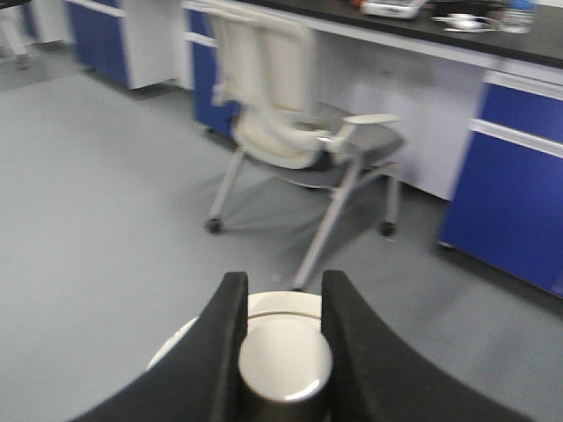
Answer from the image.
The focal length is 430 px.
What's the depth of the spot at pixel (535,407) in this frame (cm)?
Estimated at 113.9 cm.
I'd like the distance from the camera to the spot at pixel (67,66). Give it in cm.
That's 345.9 cm.
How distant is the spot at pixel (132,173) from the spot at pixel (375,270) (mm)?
About 1230 mm, straight-line.
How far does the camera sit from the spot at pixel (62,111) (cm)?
About 271.1 cm.
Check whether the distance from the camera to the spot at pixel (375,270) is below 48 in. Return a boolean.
False
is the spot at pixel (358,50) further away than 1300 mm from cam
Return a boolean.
True
